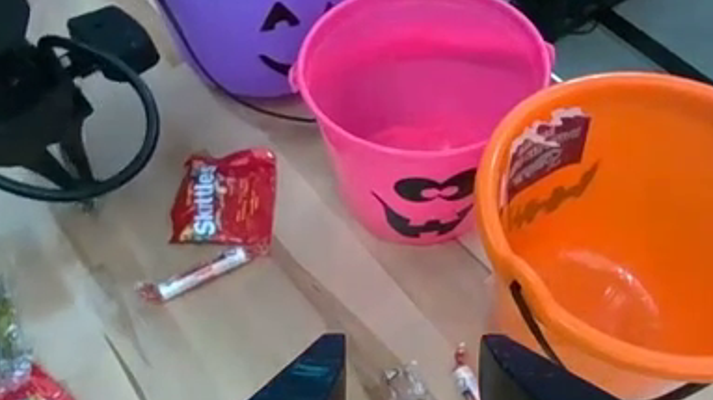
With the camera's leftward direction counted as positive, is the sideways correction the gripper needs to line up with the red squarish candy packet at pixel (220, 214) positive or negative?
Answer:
Positive
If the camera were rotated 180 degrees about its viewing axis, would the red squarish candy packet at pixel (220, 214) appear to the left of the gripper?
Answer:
No
